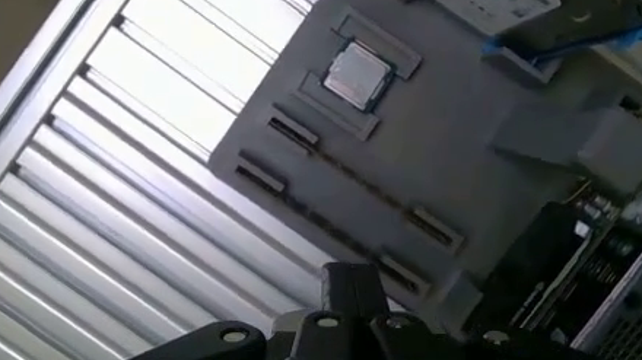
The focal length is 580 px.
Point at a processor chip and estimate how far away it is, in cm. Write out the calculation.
Position in the image: (358, 75)
Edges: (335, 60), (381, 91)
Size in pixels = √((381 - 335)² + (91 - 60)²) = 55 px
Physical size ≈ 3.4 cm
Depth = focal length × physical size / size in pixels = 580 × 3.4 / 55 = 35.9 cm
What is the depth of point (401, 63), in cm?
36.0
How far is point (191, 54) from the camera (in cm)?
37.4
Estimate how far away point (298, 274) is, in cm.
38.0
